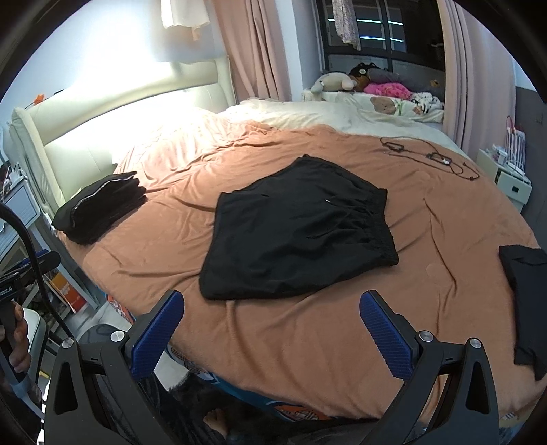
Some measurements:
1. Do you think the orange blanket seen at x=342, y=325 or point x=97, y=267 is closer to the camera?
the orange blanket seen at x=342, y=325
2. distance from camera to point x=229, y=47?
54.6 inches
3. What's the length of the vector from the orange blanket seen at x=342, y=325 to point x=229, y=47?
84.1 inches
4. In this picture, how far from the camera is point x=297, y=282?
11.1 inches
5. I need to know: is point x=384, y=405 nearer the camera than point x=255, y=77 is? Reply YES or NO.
YES
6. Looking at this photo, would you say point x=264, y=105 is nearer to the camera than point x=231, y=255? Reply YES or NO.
NO
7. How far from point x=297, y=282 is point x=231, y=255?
4.4 inches
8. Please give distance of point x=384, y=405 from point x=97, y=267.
22.4 inches
